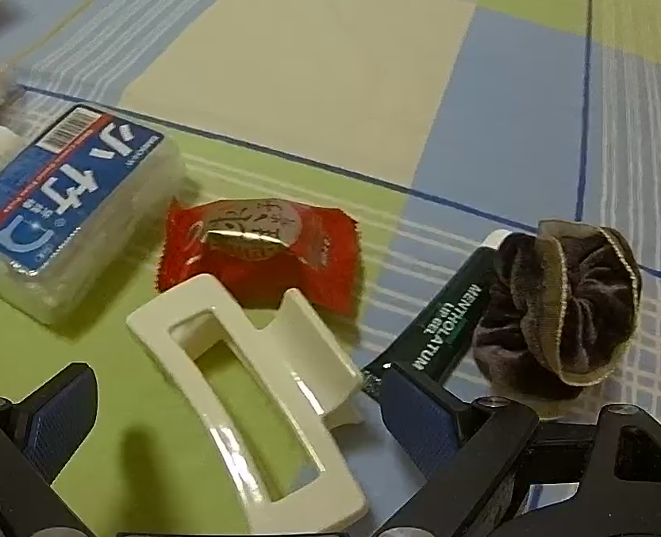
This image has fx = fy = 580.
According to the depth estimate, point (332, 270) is 20.4 cm from the camera.
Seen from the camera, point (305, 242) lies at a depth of 19.4 cm.
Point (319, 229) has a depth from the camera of 20.4 cm.
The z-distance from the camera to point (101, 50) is 29.0 cm.
